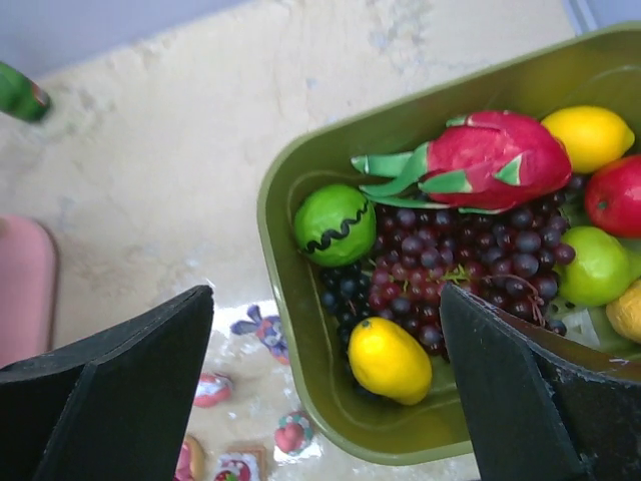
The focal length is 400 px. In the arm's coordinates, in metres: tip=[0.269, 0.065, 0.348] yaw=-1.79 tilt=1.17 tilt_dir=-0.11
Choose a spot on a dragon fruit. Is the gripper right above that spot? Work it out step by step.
Dragon fruit: pixel (495, 160)
Where the gripper would land: (387, 331)
Offset right in the image ≈ 0.097 m
Offset up in the image ≈ 0.133 m
Image right, in the arm's axes = (cos(yaw), sin(yaw)) = (cos(-1.79), sin(-1.79)) = (-0.217, -0.976)
Image up, in the arm's axes = (-sin(yaw), cos(yaw)) = (0.976, -0.217)
Move = offset right × image right + offset up × image up = 0.097 × (-0.217, -0.976) + 0.133 × (0.976, -0.217) = (0.109, -0.124) m
Target = tip + move = (0.269, 0.065) + (0.109, -0.124) = (0.378, -0.059) m
Distance to move = √(0.109² + (-0.124)²) = 0.165 m
Lined up (within 0.02 m)? 0.165 ≥ 0.02, so no
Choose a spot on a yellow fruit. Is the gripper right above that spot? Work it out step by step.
Yellow fruit: pixel (391, 365)
Where the gripper would land: (387, 331)
Offset right in the image ≈ 0.002 m
Offset up in the image ≈ -0.028 m
Image right, in the arm's axes = (cos(yaw), sin(yaw)) = (cos(-1.79), sin(-1.79)) = (-0.217, -0.976)
Image up, in the arm's axes = (-sin(yaw), cos(yaw)) = (0.976, -0.217)
Move = offset right × image right + offset up × image up = 0.002 × (-0.217, -0.976) + (-0.028) × (0.976, -0.217) = (-0.028, 0.004) m
Target = tip + move = (0.269, 0.065) + (-0.028, 0.004) = (0.241, 0.069) m
Distance to move = √((-0.028)² + 0.004²) = 0.028 m
Lined up (within 0.02 m)? 0.028 ≥ 0.02, so no
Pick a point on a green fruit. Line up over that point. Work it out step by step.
Green fruit: pixel (335, 220)
Where the gripper would land: (387, 331)
Offset right in the image ≈ -0.041 m
Offset up in the image ≈ 0.098 m
Image right, in the arm's axes = (cos(yaw), sin(yaw)) = (cos(-1.79), sin(-1.79)) = (-0.217, -0.976)
Image up, in the arm's axes = (-sin(yaw), cos(yaw)) = (0.976, -0.217)
Move = offset right × image right + offset up × image up = -0.041 × (-0.217, -0.976) + 0.098 × (0.976, -0.217) = (0.105, 0.019) m
Target = tip + move = (0.269, 0.065) + (0.105, 0.019) = (0.374, 0.084) m
Distance to move = √(0.105² + 0.019²) = 0.107 m
Lined up before the move (within 0.02 m)? 0.107 ≥ 0.02, so no
